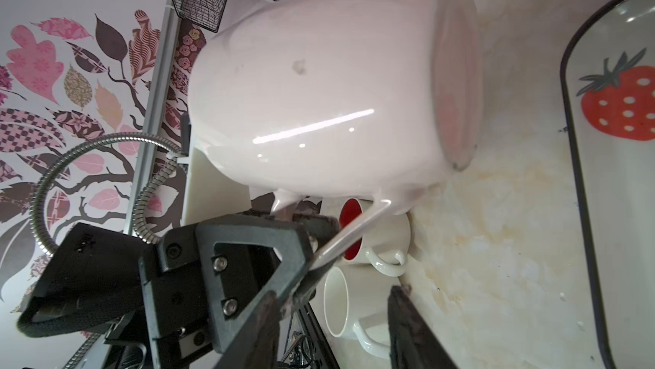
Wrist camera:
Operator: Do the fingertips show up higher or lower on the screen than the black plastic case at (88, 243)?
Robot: Lower.
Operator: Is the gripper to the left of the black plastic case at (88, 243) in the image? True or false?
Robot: False.
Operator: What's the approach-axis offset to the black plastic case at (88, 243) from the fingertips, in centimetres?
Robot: Approx. 7.1 cm.
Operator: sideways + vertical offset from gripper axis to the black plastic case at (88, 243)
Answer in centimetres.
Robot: Left 16.4 cm, down 4.2 cm.
